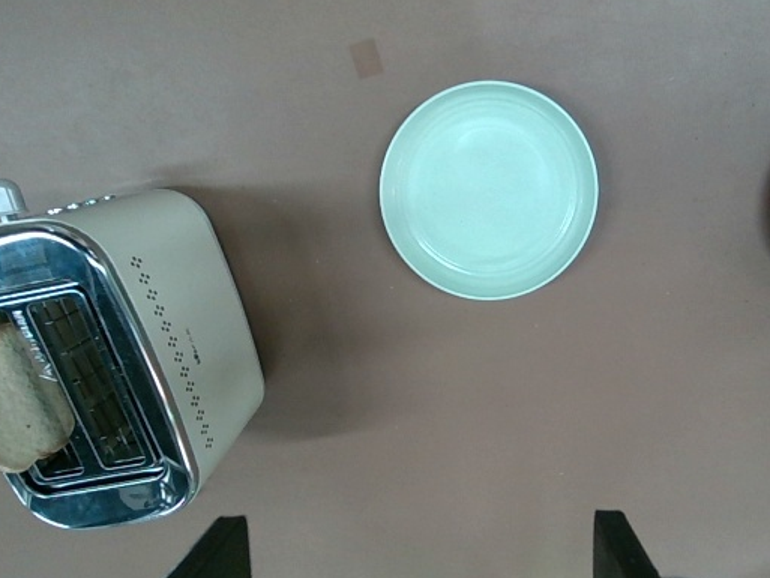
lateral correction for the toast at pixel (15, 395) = left
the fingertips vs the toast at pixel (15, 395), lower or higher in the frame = lower
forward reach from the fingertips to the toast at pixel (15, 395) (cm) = 25.6
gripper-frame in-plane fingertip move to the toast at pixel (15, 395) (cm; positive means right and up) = -31.8, -2.7
